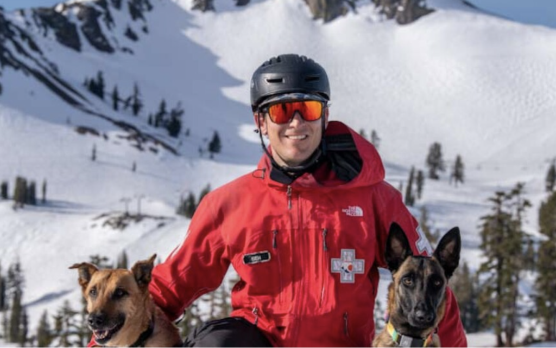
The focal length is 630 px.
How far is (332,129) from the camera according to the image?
618cm

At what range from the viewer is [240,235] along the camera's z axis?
5785 mm

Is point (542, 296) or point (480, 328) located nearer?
point (542, 296)

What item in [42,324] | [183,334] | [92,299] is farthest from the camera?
[42,324]

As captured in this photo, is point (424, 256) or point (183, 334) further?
point (183, 334)

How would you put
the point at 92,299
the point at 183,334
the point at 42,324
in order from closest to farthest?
the point at 92,299
the point at 183,334
the point at 42,324

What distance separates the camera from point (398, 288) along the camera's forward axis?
494cm

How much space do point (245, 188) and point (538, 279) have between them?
43177 millimetres

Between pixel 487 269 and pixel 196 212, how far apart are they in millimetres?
38819

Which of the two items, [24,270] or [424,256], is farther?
[24,270]

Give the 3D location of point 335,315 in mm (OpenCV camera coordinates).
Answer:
(497, 1231, 5449)

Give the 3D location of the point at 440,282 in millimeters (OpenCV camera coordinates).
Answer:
(1256, 837, 4855)

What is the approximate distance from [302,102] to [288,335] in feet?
7.05

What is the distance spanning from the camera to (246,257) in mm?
5699

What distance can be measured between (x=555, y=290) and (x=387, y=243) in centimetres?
4379

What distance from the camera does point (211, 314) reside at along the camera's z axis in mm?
44000

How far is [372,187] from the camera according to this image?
5836mm

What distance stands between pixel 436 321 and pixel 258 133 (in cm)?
267

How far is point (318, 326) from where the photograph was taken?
17.8ft

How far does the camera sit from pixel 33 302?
73.1 meters

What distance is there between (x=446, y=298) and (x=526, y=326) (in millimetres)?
64145

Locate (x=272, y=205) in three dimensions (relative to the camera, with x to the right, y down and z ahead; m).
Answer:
(-0.05, 0.29, 5.74)

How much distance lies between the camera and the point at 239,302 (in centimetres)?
593
